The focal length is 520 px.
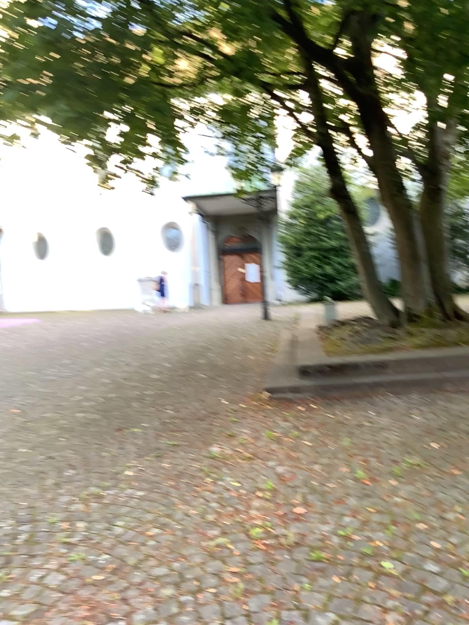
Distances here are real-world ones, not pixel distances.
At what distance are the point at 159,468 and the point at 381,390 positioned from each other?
7.90 ft

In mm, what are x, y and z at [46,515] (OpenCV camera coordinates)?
(-1066, 1194, 2959)

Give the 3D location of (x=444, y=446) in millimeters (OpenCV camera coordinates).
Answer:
(1420, 950, 3492)

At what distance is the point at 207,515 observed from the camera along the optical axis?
2.81 m

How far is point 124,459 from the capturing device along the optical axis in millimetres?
3756

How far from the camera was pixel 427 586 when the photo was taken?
202cm

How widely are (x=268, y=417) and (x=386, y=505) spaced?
75.5 inches

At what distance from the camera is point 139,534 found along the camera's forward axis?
2.65 m

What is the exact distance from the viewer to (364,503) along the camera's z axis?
2777 mm

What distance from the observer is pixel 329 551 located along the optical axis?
234 cm

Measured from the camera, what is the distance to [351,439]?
3799 millimetres

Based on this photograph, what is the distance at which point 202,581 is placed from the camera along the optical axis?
2180mm

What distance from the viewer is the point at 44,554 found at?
8.32 feet

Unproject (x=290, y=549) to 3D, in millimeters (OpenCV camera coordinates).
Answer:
(264, 1124, 2393)
